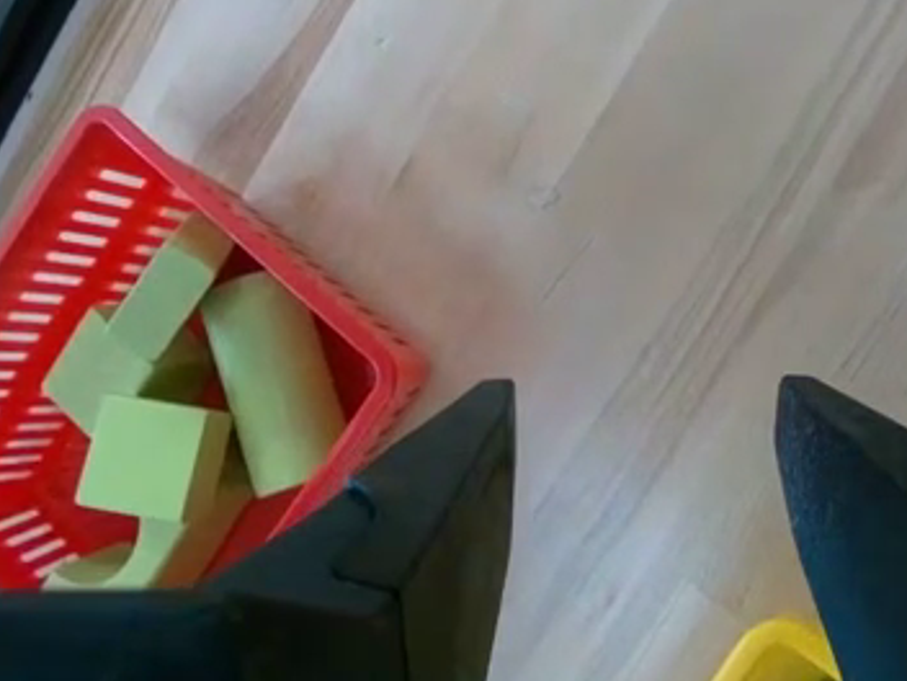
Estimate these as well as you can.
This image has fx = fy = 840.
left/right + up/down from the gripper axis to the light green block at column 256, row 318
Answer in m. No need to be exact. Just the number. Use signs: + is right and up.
-0.10, -0.04
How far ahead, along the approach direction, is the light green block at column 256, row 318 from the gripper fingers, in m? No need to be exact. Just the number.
0.12
